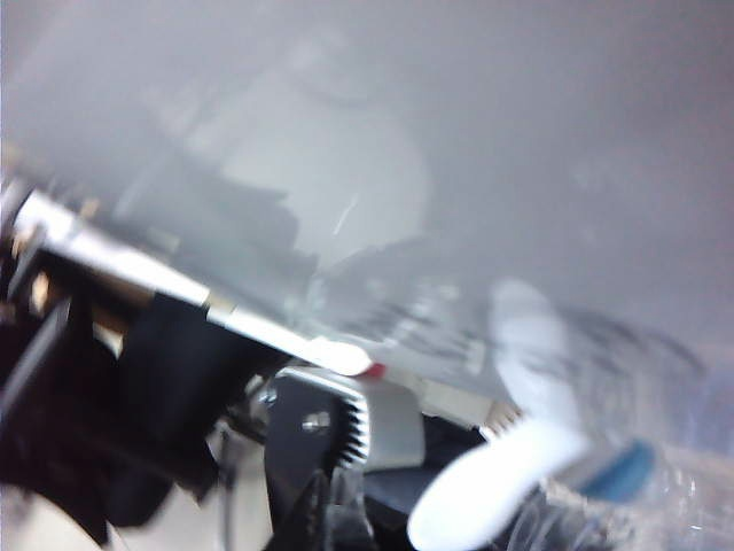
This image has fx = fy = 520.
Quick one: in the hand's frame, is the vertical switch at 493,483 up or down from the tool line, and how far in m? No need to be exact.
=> 0.03 down
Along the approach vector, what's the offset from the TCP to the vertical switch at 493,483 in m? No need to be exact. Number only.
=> 0.02
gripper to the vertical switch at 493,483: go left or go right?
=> right
